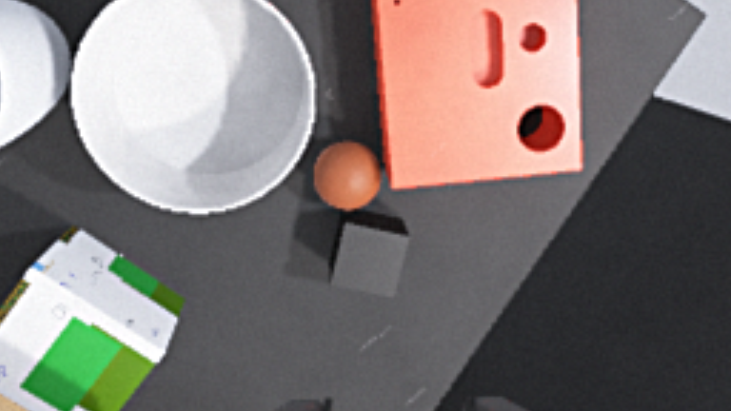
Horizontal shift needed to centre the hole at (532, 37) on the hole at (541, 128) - 5.5 centimeters
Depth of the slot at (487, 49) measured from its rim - 1.3 centimeters
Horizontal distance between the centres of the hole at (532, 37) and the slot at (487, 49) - 2.8 centimeters
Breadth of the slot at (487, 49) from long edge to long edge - 2.0 centimeters
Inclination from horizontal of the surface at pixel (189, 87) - 0 deg
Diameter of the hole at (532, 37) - 1.7 centimeters
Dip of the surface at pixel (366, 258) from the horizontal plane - 0 deg
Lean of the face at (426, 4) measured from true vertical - 90 deg
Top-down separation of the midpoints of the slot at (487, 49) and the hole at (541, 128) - 5.9 centimeters
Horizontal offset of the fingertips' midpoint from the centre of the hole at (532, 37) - 12.4 centimeters
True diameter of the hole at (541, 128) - 3.0 centimeters
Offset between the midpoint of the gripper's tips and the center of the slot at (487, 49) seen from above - 9.6 centimeters
